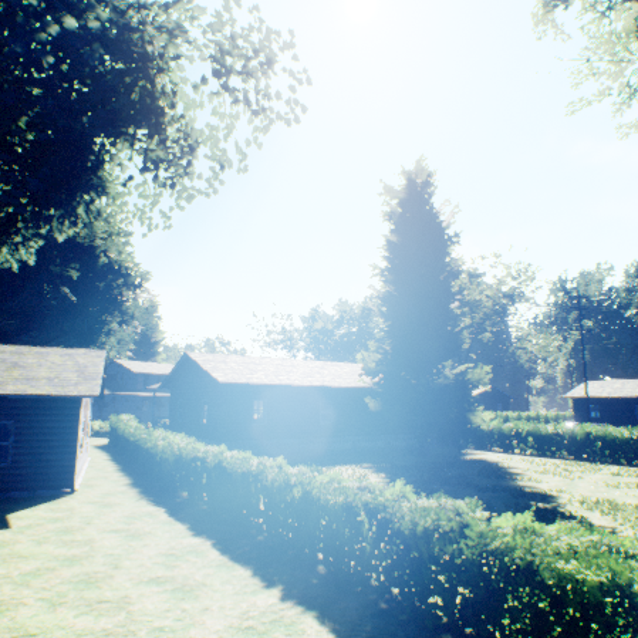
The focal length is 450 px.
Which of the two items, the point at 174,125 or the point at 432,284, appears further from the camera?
the point at 432,284

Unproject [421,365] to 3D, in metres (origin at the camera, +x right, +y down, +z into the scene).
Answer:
(6.64, 3.12, 29.74)

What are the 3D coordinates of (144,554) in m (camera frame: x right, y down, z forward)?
(-3.90, 5.28, 9.89)

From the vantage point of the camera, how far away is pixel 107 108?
14.4 meters

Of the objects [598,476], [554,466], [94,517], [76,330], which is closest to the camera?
[94,517]

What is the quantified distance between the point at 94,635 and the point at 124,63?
51.5 feet

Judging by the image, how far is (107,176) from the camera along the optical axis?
597 inches

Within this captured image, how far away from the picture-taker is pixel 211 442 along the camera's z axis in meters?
27.2

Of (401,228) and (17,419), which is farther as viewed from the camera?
(401,228)

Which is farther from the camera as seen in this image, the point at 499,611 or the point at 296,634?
the point at 296,634

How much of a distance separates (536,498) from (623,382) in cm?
5118

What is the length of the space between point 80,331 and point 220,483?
33.6 meters

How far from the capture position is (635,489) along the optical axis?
18.9 metres

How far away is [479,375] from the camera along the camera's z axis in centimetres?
2969

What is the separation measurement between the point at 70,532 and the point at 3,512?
3.71 m

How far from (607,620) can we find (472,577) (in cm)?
182

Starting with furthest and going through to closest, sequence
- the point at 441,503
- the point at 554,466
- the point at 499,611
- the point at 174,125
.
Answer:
the point at 554,466 > the point at 174,125 > the point at 441,503 > the point at 499,611

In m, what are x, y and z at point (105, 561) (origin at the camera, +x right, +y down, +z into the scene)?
(-4.54, 5.18, 9.41)

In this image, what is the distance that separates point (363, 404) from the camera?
3240 cm

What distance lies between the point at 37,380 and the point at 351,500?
1378cm

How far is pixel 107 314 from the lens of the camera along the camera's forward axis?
125 feet

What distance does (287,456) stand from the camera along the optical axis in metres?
28.6

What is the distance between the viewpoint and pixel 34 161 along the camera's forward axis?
15.1m
